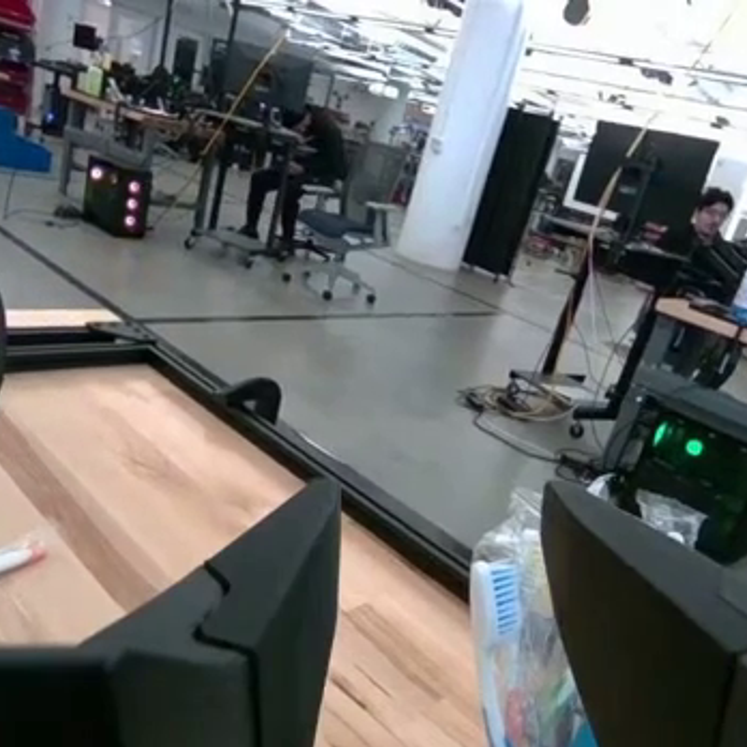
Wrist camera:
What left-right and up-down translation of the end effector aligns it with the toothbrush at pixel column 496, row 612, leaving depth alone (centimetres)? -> Right 3.1 centimetres; down 10.2 centimetres
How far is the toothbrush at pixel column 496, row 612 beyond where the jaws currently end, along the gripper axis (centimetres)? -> Around 10.3 centimetres
